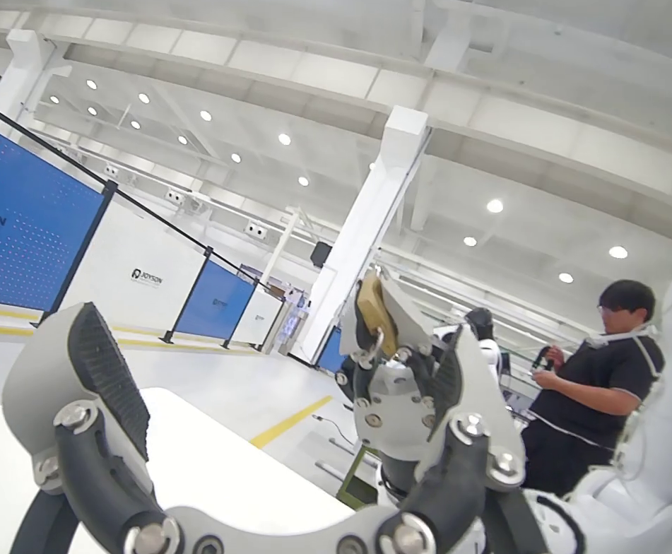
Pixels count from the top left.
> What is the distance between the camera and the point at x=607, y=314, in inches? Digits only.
69.6
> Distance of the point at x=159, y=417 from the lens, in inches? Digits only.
23.3
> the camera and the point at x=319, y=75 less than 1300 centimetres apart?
yes
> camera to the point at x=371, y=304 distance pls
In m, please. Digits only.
0.246
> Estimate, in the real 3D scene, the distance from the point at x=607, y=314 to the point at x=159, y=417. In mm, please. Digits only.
2053
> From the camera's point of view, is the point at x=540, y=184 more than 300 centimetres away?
yes
